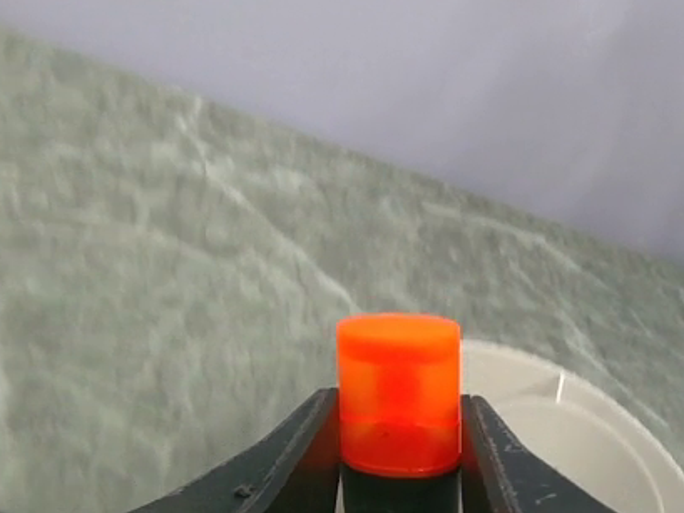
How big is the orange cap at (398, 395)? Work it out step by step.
Physical span ≈ 3.4 cm
Edge pixels: (398, 314), (398, 475)
Span in pixels = 475 - 314 = 161 px
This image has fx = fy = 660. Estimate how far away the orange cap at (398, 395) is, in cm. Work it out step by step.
Depth = focal length × physical span / span in pixels = 660 × 3.4 / 161 = 13.9 cm
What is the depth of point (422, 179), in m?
0.507
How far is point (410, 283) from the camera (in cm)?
41.5
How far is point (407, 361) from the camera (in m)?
0.132
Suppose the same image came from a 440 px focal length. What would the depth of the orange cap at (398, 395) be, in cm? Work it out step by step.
Depth = focal length × physical span / span in pixels = 440 × 3.4 / 161 = 9.3 cm
